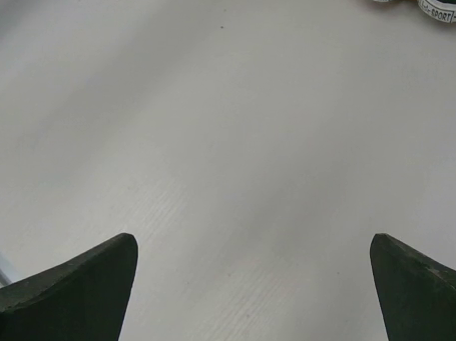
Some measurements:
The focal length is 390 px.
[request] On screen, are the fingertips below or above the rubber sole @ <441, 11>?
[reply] Below.
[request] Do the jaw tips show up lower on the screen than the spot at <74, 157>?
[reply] Yes.
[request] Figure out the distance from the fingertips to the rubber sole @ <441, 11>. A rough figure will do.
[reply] 316 millimetres.
